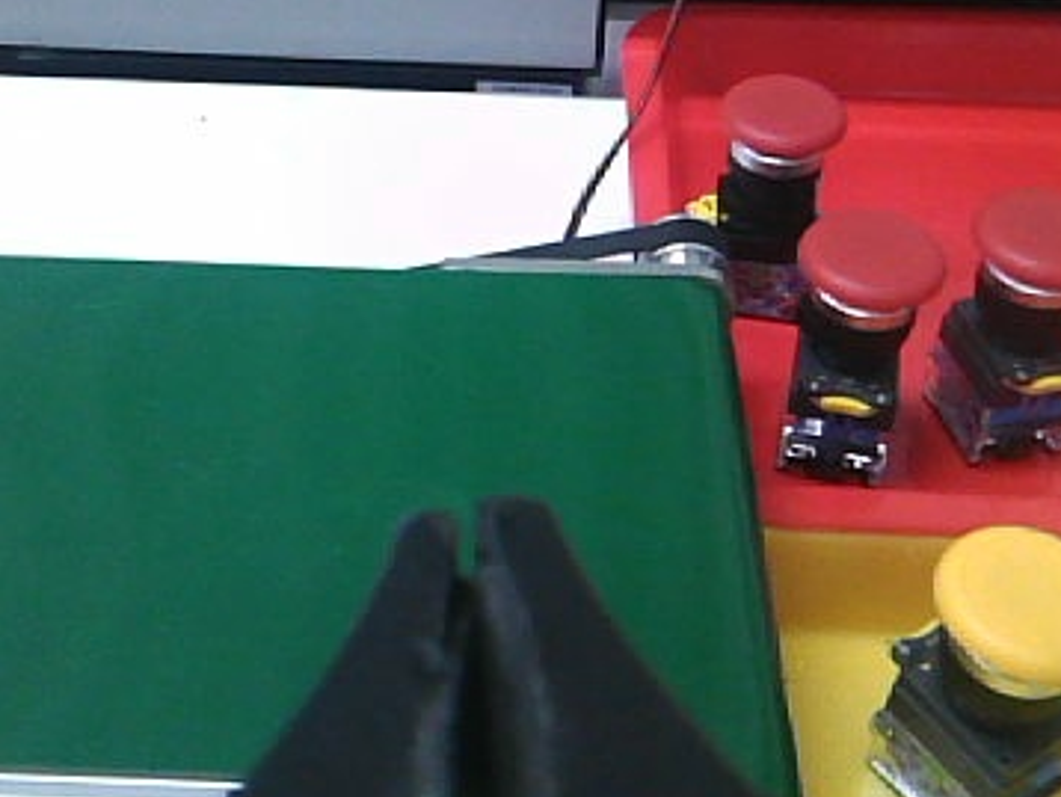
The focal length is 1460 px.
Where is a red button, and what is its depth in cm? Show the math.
Pixel: (866, 259)
Opposite edges: (801, 262), (943, 262)
Size in pixels = 943 - 801 = 142 px
Physical size ≈ 3.7 cm
Depth = focal length * physical size / size in pixels = 1460 * 3.7 / 142 = 38.0 cm
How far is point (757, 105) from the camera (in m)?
0.440
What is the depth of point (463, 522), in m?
0.328
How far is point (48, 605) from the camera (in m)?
0.311
